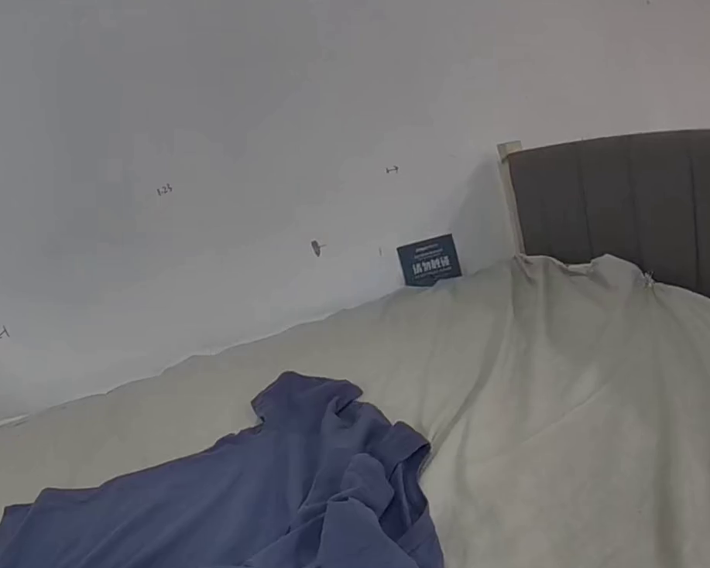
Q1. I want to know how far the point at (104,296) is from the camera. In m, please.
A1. 1.104

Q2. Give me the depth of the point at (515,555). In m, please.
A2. 0.299

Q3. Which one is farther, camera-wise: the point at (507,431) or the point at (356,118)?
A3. point at (356,118)

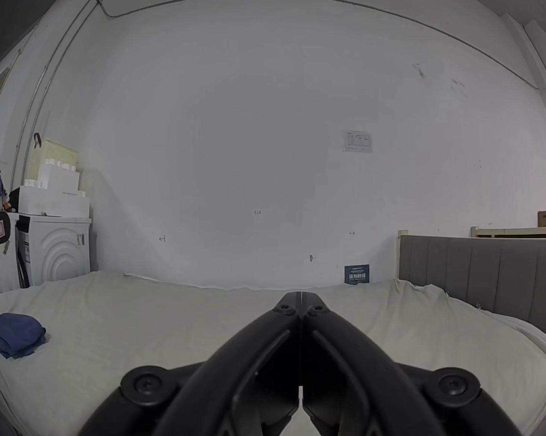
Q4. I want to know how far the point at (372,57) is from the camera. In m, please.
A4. 1.435

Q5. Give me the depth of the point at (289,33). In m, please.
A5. 1.432

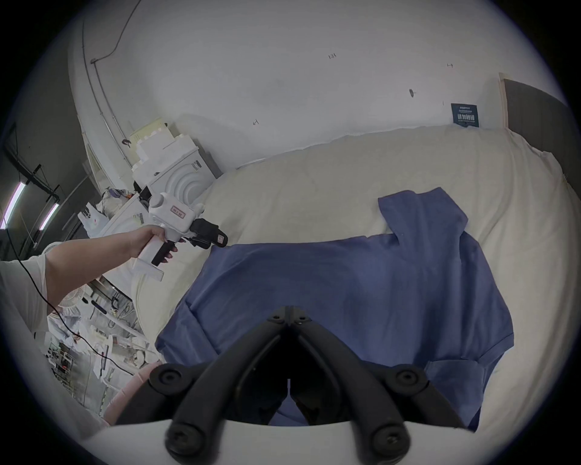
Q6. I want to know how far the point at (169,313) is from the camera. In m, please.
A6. 0.363

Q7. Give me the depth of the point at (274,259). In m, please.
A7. 0.343

